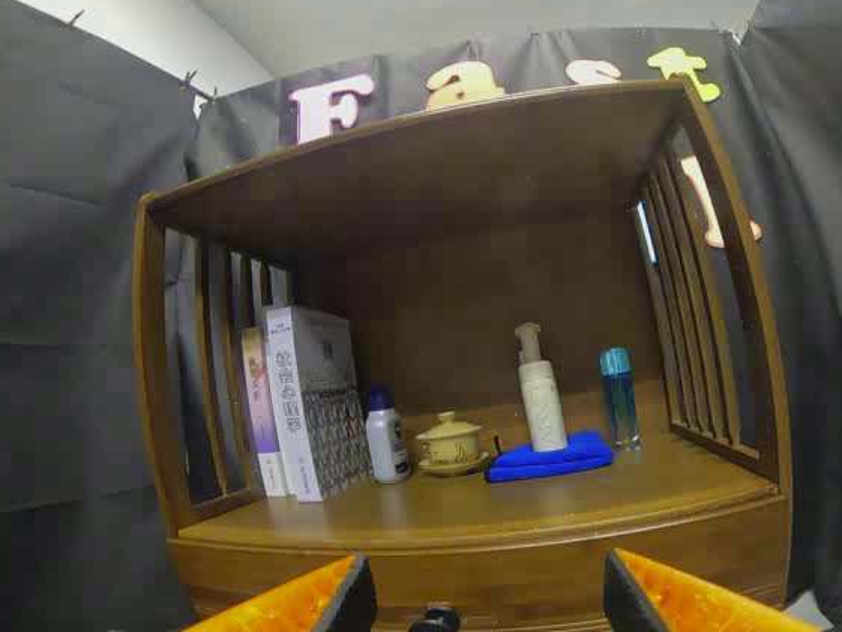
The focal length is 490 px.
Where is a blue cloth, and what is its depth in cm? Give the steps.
Location: (523, 464)
Edges: (486, 470), (607, 446)
Size in the image = √((607 - 486)² + (470 - 446)²) = 123 px
Real size ≈ 13.5 cm
Distance from the camera = focal length · real size / size in the image = 490 · 13.5 / 123 = 53.8 cm
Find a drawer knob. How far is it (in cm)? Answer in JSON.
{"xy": [437, 629], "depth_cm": 28.9}
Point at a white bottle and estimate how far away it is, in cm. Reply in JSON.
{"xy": [536, 371], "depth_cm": 60.0}
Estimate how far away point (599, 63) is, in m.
1.172
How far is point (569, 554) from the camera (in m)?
0.316
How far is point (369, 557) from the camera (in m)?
0.336
